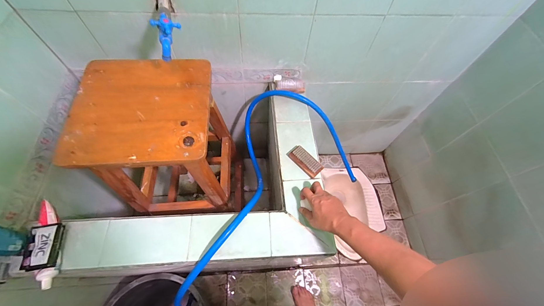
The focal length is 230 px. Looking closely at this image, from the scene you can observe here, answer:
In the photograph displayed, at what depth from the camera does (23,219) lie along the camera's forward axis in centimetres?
56.1

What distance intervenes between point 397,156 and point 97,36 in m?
1.40

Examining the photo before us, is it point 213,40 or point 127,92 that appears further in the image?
point 213,40

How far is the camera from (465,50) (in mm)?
795

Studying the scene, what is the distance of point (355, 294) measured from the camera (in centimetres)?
121.3

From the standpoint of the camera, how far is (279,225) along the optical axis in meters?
0.60

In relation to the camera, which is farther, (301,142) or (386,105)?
(386,105)

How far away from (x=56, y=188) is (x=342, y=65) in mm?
975

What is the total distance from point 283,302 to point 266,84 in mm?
1069

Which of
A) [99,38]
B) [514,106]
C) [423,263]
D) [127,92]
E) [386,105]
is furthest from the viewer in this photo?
[386,105]

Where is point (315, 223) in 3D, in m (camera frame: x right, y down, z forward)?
(0.101, 0.165, 0.541)

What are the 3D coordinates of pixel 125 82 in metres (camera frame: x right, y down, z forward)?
(-0.353, -0.170, 0.557)

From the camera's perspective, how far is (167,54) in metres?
0.49

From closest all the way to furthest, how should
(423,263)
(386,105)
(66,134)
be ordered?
(423,263) → (66,134) → (386,105)

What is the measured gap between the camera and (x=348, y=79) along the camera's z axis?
88.7 centimetres

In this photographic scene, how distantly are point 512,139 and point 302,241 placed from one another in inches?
29.85

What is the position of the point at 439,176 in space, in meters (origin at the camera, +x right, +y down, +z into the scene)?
(0.704, 0.100, 0.973)

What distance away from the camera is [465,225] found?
0.89 meters

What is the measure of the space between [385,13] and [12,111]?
0.98m

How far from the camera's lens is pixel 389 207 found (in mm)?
1280

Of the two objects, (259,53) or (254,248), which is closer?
(254,248)

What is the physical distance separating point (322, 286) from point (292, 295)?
171 mm

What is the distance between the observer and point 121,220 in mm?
583
